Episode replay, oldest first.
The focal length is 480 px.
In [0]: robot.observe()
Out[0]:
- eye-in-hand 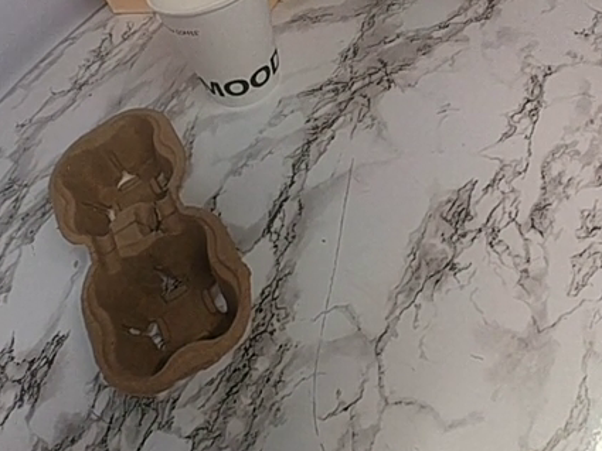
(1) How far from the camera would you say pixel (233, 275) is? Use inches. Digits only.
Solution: 10.4
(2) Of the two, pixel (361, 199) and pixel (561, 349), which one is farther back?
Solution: pixel (361, 199)
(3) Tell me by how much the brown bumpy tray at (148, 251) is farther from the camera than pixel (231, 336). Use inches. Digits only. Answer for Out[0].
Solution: 1.8
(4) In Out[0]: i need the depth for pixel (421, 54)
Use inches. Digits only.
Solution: 14.8
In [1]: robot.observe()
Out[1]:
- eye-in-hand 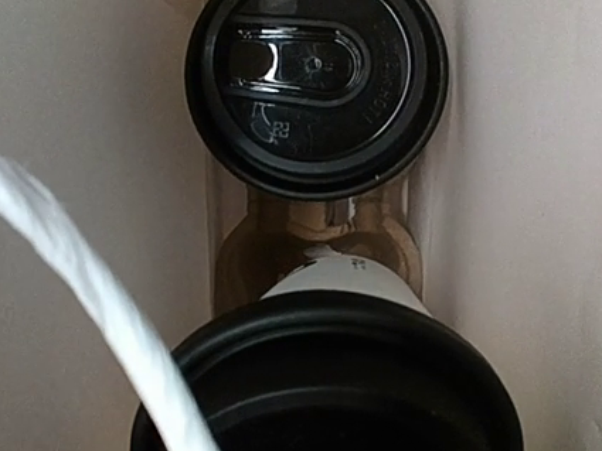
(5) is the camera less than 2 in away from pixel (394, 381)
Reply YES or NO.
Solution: NO
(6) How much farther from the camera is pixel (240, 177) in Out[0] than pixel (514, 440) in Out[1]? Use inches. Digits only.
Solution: 10.2
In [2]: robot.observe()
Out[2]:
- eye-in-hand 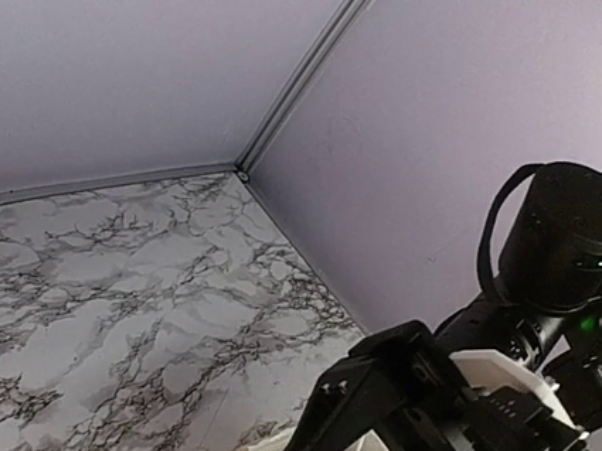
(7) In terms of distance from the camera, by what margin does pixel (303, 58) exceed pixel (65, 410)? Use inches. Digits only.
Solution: 17.4
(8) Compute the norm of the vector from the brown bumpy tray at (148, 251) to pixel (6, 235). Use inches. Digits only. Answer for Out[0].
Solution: 7.4
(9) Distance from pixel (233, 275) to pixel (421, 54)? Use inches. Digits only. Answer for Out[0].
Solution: 9.7
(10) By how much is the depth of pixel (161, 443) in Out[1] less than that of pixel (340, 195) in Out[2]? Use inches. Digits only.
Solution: 35.0
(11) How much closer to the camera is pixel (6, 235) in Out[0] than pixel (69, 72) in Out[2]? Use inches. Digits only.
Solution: 9.2
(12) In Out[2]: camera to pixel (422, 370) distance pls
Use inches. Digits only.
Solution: 8.2
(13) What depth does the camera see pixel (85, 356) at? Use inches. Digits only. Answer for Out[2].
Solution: 22.3
